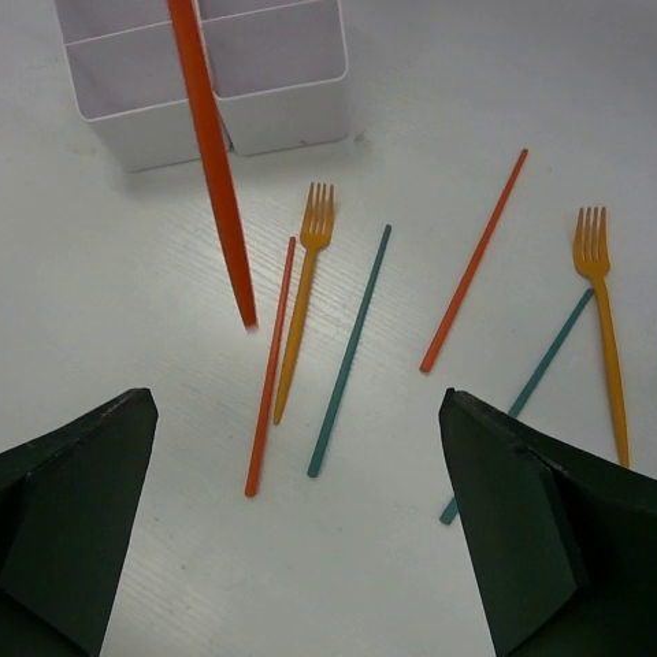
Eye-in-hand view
From the camera's view, to reach the teal stick at (315, 466), which way must the red stick at (442, 331) travel horizontally?
left

After a forward step of 200 millimeters, would the gripper's fingertips sit short of the teal stick at (315, 466)?
no

In the photo, compared with the teal stick at (315, 466), is the red stick at (442, 331) down or up?
up

